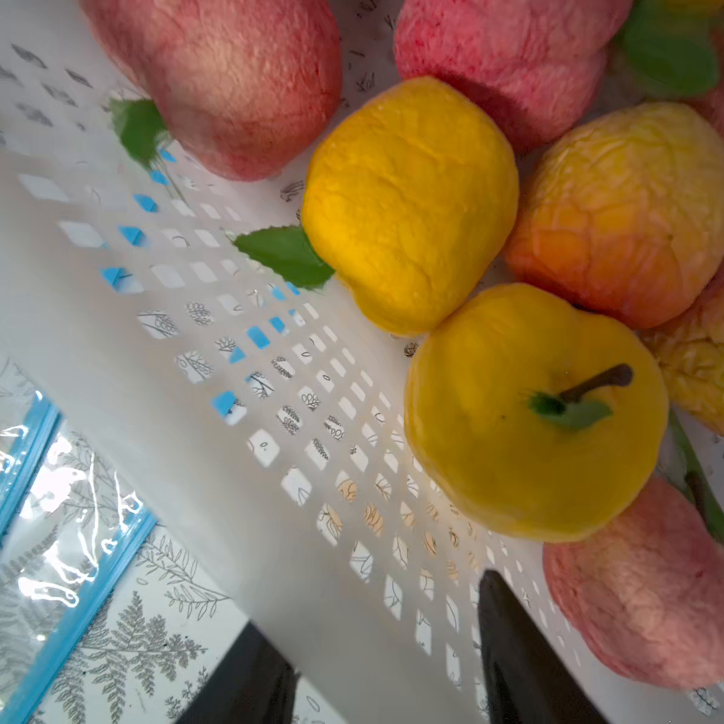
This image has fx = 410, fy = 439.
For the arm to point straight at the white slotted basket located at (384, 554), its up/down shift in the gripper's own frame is 1.6 cm up.
